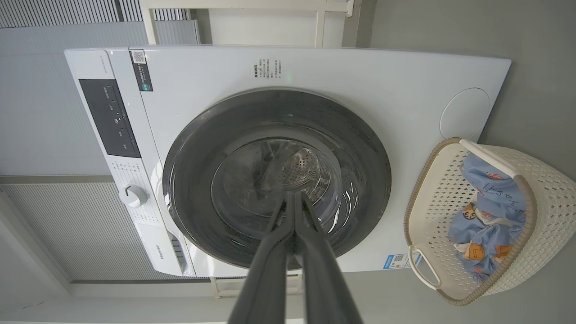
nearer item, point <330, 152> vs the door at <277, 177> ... point <330, 152>
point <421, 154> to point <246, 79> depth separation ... 9.3 cm
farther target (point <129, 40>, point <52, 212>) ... point <52, 212>
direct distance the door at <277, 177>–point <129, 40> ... 96.2 cm
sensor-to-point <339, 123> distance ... 37.2 cm
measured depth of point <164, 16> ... 95.1 cm
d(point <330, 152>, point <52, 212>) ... 185.8 cm
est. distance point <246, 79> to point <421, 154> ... 38.3 cm
